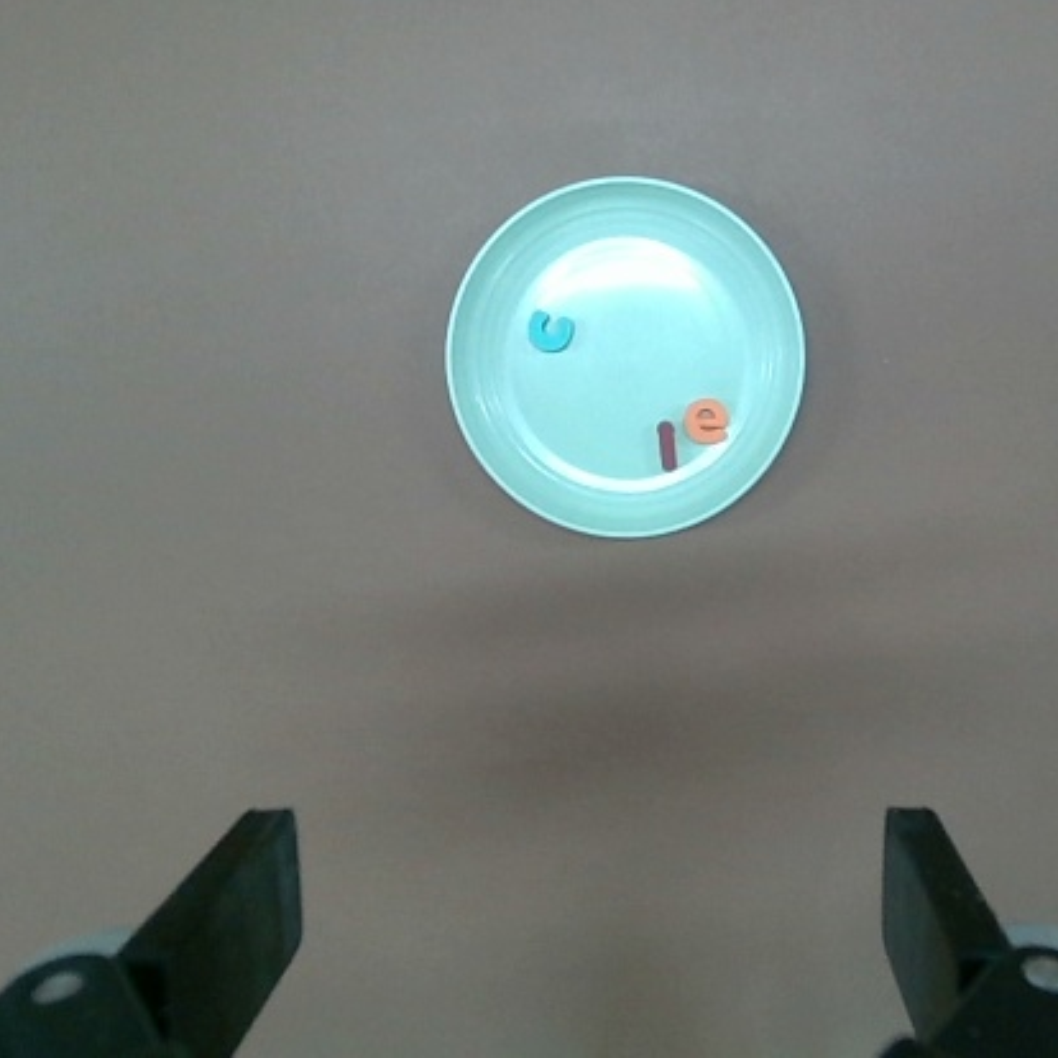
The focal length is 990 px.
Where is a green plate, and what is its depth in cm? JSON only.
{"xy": [624, 302], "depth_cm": 56.1}
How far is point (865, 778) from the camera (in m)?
0.60
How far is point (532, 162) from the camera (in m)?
0.56
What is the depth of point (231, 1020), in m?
0.13
